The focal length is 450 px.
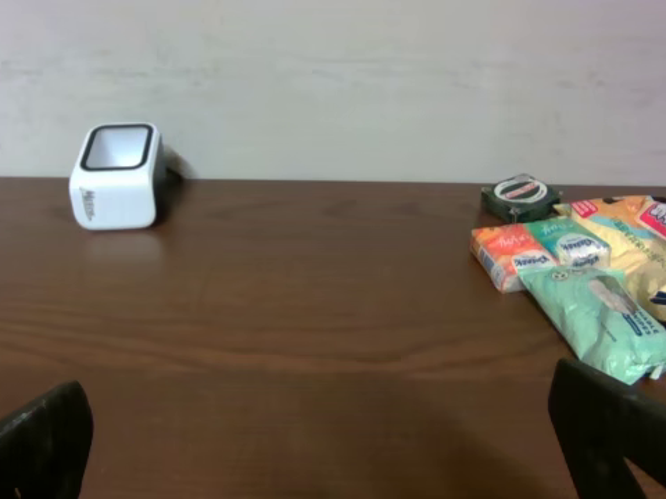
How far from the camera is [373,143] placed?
0.584 m

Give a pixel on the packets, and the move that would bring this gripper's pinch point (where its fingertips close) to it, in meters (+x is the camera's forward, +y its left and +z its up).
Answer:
(611, 277), offset (0.281, -0.231, 0.011)

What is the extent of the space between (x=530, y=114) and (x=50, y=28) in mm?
584

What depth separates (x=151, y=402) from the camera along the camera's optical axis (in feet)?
0.969

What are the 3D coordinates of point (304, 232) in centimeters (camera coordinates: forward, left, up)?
(49.6, 3.2, 1.9)

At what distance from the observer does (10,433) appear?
6.8 cm

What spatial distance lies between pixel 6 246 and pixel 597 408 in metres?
0.544

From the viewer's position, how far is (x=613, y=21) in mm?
509

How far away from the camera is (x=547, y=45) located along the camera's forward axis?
20.50 inches

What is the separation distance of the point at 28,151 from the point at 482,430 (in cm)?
63.9

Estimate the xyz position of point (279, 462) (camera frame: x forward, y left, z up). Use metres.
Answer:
(0.263, 0.032, -0.125)

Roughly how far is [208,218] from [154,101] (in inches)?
6.79

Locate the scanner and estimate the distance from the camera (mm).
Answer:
(117, 175), 454 mm

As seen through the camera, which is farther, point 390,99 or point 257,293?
point 390,99

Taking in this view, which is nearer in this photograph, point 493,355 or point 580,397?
point 580,397

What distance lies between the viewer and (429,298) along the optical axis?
15.82 inches

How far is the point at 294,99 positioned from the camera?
55.1 centimetres

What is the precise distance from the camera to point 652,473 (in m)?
0.067

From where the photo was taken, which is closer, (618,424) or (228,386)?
(618,424)
